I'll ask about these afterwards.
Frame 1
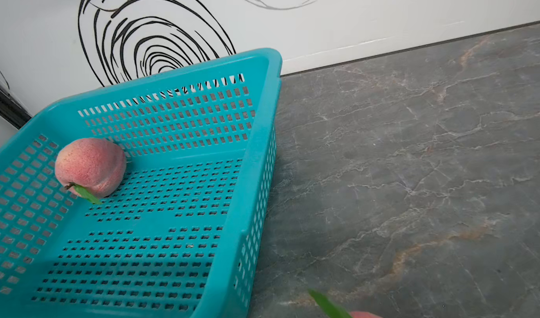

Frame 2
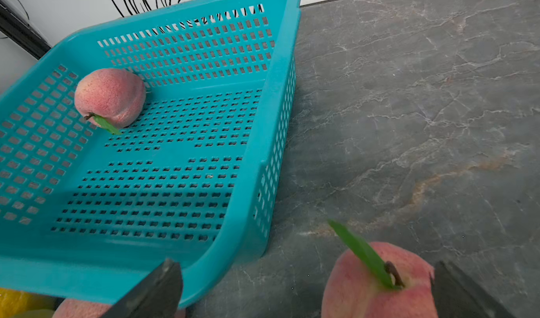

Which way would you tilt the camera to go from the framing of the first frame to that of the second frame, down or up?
down
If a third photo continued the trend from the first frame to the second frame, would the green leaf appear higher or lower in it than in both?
higher
